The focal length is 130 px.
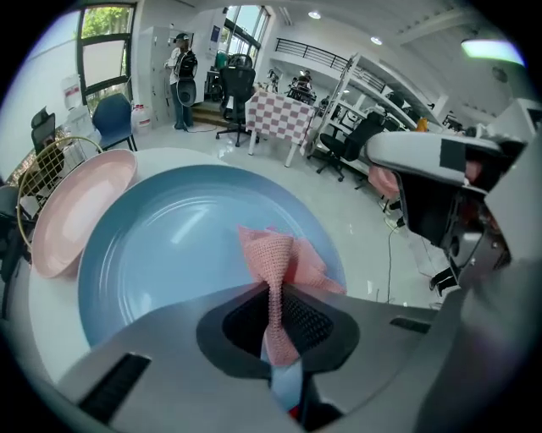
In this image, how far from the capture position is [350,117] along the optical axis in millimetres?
4101

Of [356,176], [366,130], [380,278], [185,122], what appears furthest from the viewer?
[356,176]

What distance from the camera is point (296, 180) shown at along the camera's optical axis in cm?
146.0

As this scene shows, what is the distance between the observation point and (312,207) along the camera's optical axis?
127.1cm

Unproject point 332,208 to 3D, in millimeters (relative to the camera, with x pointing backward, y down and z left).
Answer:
(-1356, -112, -691)

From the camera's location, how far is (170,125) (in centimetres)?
159.3

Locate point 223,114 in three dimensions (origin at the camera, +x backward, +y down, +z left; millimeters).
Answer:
(-1301, -1315, 601)

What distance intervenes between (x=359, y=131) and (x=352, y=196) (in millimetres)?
937

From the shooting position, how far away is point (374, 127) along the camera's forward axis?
3.841ft

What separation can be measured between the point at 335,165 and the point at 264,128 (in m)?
1.193

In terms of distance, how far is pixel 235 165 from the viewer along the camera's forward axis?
1.330 m

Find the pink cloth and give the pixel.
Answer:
(287, 254)

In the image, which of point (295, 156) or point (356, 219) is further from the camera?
point (295, 156)

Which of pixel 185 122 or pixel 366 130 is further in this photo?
pixel 185 122

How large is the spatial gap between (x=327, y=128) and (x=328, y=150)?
0.360 meters

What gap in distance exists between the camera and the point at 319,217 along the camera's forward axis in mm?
1223

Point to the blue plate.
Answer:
(162, 254)

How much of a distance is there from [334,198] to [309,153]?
965 millimetres

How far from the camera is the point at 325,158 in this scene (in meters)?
1.801
